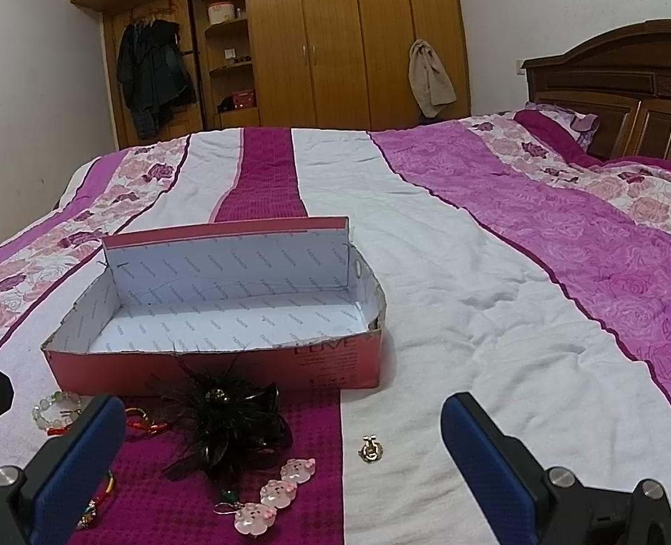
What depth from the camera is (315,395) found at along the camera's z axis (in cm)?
26.7

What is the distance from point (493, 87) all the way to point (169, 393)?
267.4cm

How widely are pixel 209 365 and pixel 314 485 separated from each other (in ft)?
0.361

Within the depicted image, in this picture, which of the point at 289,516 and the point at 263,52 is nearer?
the point at 289,516

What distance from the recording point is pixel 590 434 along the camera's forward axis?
0.669ft

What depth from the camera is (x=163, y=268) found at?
1.274 ft

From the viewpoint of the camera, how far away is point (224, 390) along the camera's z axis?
0.224m

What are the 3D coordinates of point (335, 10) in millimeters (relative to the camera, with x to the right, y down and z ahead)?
(71, -1866, 2268)

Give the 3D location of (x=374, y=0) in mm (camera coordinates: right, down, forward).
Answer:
(356, -1962, 2255)

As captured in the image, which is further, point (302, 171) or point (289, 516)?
point (302, 171)

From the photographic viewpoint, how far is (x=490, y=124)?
1.382 m

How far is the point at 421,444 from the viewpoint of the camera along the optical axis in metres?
0.220

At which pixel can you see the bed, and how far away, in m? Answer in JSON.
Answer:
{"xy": [499, 303], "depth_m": 0.377}

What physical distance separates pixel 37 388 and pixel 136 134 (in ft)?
11.077

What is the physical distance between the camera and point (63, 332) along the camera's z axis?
27.3 centimetres

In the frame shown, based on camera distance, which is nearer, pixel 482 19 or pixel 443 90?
pixel 482 19

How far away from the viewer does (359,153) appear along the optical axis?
3.987 feet

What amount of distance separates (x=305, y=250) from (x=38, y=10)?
2.922 metres
